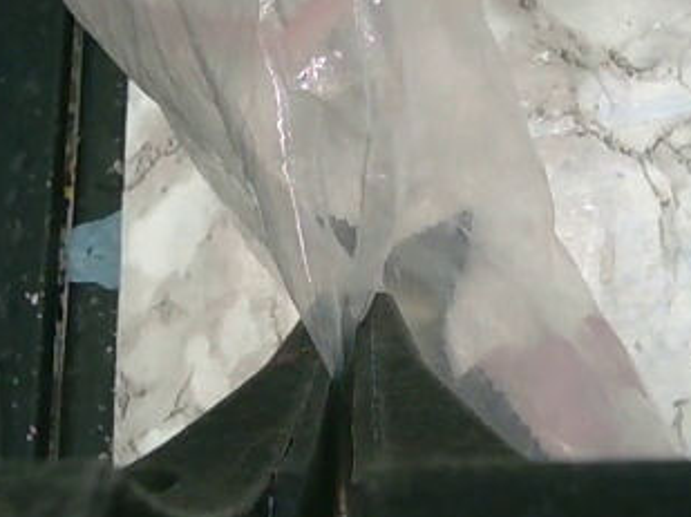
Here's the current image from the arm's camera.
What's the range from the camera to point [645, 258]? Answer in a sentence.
By my estimate, point [645, 258] is 30.5cm from the camera.
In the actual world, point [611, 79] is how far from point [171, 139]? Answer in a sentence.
The 3D distance between point [611, 79] and point [171, 139] comes to 17.8cm.
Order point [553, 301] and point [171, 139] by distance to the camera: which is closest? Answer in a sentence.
In this photo, of point [553, 301] and point [171, 139], the one closer to the camera is point [553, 301].
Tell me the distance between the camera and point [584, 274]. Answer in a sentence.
Point [584, 274] lies at roughly 30.7cm from the camera.
